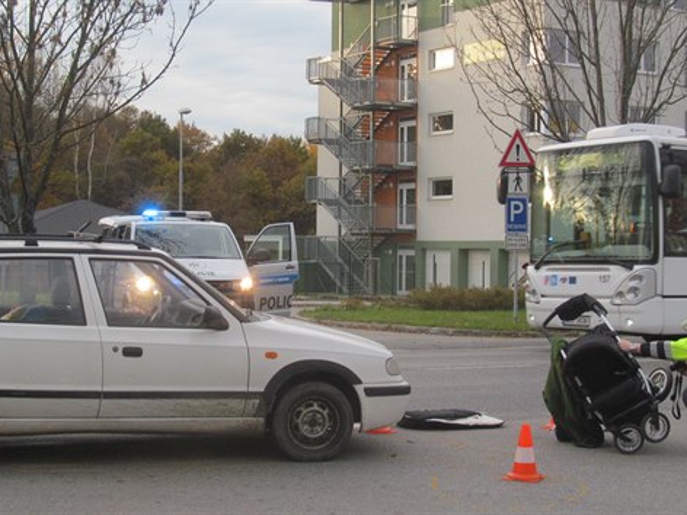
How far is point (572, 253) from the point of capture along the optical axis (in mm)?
15391

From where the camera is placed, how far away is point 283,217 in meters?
71.8

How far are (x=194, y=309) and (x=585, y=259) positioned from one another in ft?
30.3

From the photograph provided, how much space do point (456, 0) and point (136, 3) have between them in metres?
33.1

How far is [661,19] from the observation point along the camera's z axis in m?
20.8

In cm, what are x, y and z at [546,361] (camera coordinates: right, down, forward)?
(308, 158, 1523)

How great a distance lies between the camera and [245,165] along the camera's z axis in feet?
250

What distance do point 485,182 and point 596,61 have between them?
70.6ft

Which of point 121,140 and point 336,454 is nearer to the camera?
point 336,454

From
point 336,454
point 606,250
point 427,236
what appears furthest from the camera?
point 427,236

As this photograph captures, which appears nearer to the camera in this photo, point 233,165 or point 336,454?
point 336,454

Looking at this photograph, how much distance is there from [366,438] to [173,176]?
68.4 m

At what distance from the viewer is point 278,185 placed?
2985 inches

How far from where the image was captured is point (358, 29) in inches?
1986

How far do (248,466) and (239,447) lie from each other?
0.72m

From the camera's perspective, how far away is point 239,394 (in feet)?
23.8

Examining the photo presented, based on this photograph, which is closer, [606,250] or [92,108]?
[606,250]

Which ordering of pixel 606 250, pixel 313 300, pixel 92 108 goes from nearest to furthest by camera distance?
pixel 606 250 → pixel 92 108 → pixel 313 300

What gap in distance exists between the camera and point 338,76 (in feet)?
160

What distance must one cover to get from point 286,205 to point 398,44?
26.5m

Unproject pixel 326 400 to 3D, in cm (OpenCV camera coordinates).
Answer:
(-13, 107, 745)

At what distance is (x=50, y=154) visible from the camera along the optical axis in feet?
39.7

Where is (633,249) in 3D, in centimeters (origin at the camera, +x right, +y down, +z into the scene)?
(425, -12, 1471)
